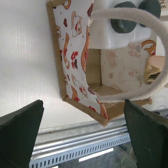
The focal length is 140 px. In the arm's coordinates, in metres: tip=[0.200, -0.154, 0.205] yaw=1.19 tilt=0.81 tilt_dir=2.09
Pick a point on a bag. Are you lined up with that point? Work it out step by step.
Bag: at (73, 63)
Spot straight below the gripper: (38, 74)
Gap right in the image ≈ 0.035 m
Gap up in the image ≈ 0.032 m
Image right, in the arm's axes = (cos(yaw), sin(yaw)) = (cos(1.19), sin(1.19)) = (0.372, 0.928)
Image up, in the arm's axes = (-sin(yaw), cos(yaw)) = (-0.928, 0.372)
Move = gap right * image right + gap up * image up = 0.035 * (0.372, 0.928) + 0.032 * (-0.928, 0.372) = (-0.017, 0.044) m
Goal = tip + move = (0.200, -0.154) + (-0.017, 0.044) = (0.183, -0.110) m
Length of the move = sqrt((-0.017)^2 + 0.044^2) = 0.047 m
Lined up (within 0.02 m)? 0.047 >= 0.02, so no
